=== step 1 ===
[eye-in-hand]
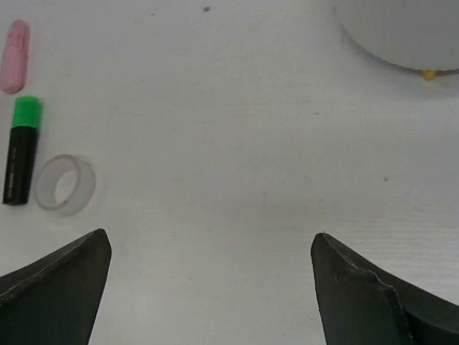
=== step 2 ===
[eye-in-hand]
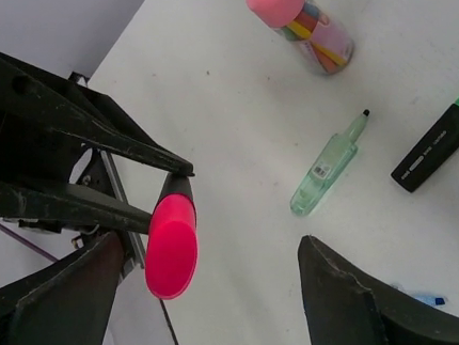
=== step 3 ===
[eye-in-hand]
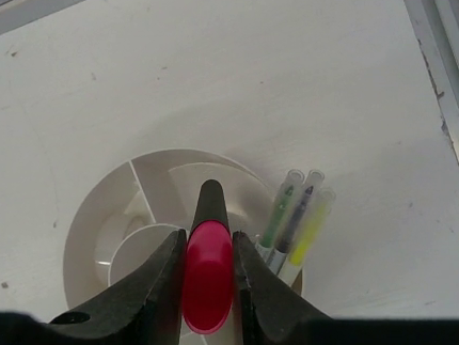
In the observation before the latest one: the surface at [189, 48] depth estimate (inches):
23.5
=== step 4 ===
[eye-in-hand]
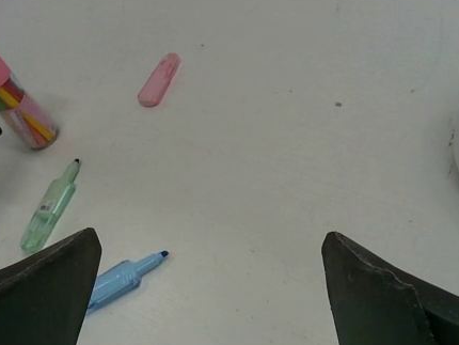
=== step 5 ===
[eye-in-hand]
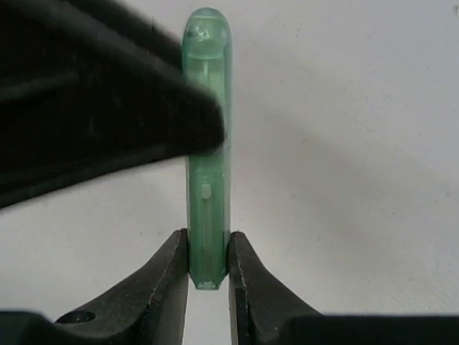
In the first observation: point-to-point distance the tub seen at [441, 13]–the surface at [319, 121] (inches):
4.3
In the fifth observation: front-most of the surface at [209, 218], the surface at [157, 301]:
surface at [157, 301]
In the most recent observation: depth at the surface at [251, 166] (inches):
14.6
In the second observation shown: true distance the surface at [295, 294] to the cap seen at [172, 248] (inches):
11.4
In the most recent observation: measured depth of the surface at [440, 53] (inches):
14.2
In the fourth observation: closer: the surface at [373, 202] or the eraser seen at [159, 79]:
surface at [373, 202]
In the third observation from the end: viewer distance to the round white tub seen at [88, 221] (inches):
10.3
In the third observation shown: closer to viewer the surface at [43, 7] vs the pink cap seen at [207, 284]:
pink cap seen at [207, 284]
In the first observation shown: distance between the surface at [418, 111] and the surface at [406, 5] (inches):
3.3
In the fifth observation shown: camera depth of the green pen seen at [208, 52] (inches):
4.1
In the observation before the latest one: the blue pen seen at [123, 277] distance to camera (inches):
14.1
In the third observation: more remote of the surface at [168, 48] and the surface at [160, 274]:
surface at [168, 48]
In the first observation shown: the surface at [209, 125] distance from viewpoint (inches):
13.2
